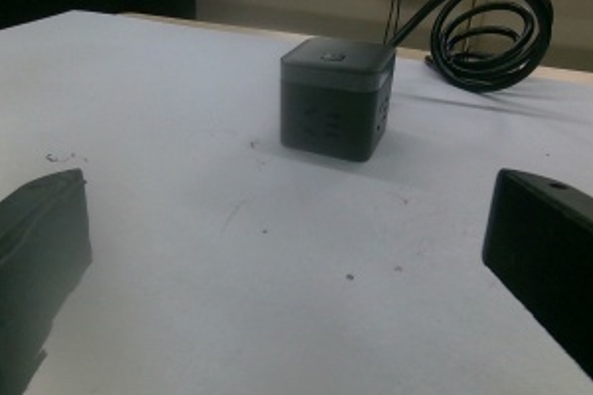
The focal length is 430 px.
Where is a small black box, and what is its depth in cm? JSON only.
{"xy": [335, 70], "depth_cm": 23.8}
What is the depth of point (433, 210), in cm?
21.7
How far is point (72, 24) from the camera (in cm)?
58.7
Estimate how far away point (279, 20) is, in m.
1.65
